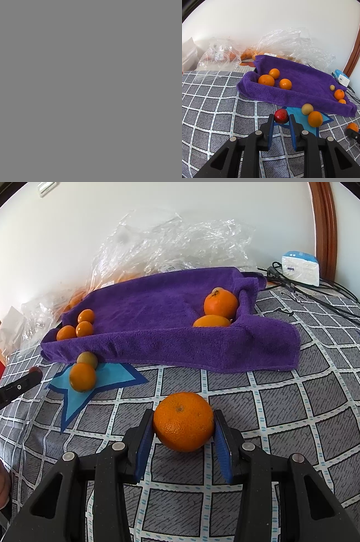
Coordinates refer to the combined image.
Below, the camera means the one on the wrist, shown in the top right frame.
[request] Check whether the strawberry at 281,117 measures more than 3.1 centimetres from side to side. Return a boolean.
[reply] False
